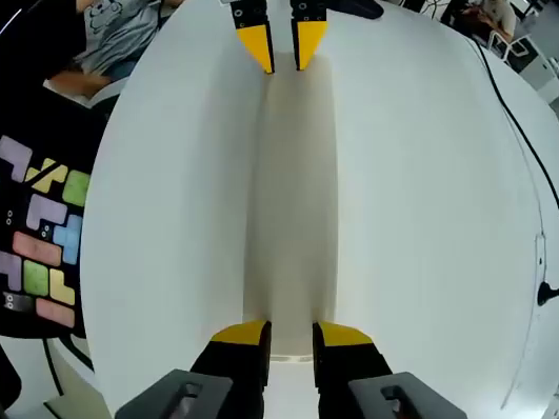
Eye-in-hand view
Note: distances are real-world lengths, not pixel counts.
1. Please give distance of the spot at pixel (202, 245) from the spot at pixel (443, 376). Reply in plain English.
The distance of the spot at pixel (202, 245) from the spot at pixel (443, 376) is about 25.1cm.
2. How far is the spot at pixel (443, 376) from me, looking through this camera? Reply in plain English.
Judging by eye, the spot at pixel (443, 376) is 12.1cm from the camera.
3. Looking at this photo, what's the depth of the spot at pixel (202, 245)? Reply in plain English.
The camera depth at the spot at pixel (202, 245) is 15.1cm.
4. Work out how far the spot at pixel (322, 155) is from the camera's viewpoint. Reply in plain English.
The spot at pixel (322, 155) lies at roughly 14.1cm from the camera.
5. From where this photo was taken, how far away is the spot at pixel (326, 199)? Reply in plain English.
The spot at pixel (326, 199) sits 13.4cm from the camera.
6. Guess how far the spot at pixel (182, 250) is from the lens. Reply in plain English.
From the viewpoint of this photo, the spot at pixel (182, 250) is 15.0cm away.
